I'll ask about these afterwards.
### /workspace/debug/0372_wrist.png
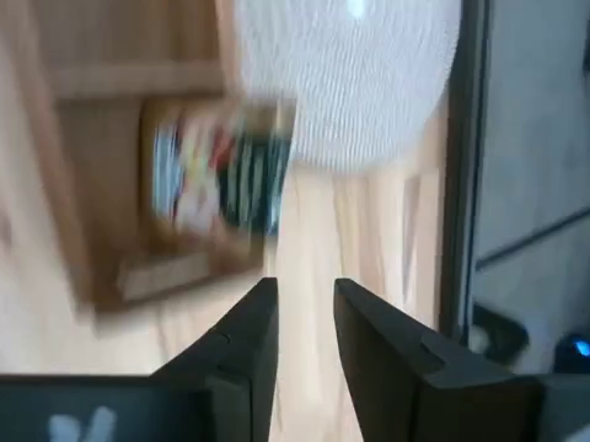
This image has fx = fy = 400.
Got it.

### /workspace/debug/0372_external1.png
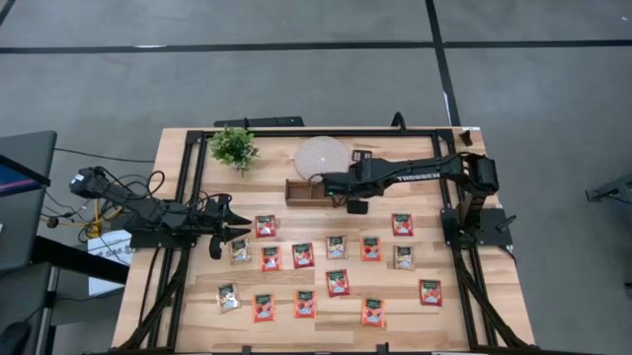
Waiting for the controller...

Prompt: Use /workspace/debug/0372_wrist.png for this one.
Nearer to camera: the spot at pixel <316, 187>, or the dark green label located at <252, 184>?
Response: dark green label located at <252, 184>

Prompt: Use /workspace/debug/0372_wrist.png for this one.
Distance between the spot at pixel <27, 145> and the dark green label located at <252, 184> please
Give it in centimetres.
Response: 9.9

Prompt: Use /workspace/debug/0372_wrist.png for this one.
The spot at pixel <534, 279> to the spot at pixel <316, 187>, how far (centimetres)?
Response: 269.7

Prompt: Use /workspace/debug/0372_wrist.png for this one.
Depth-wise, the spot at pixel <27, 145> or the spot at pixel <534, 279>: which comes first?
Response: spot at pixel <27, 145>

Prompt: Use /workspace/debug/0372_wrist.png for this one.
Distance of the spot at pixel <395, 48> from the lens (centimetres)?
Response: 26.1

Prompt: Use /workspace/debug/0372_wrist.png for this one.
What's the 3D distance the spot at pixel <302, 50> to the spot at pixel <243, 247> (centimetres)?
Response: 12.3

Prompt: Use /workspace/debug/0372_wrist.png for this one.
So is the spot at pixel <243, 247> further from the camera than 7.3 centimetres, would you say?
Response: yes

